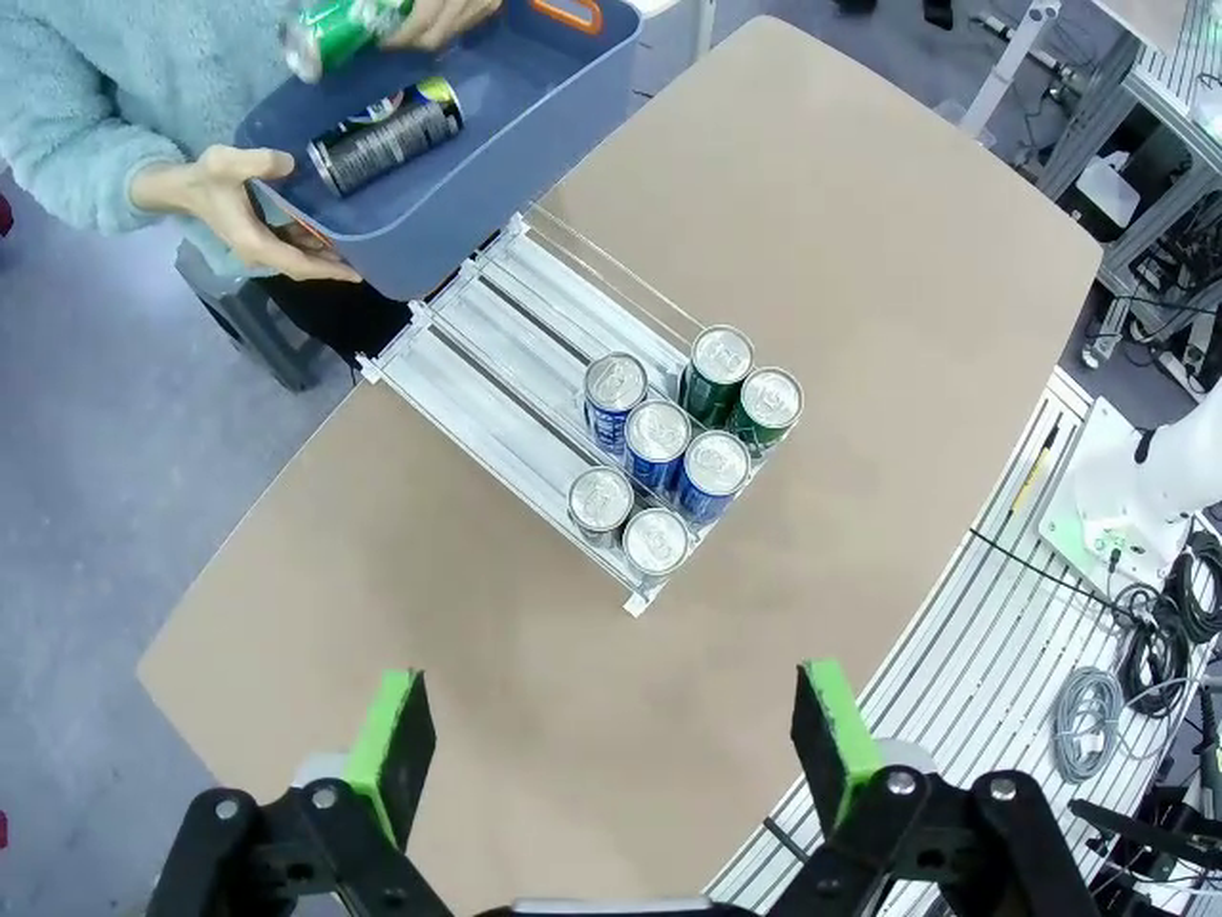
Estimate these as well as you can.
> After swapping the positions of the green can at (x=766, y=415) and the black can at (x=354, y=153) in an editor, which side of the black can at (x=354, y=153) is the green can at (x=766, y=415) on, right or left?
left
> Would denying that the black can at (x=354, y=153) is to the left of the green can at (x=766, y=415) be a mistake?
yes
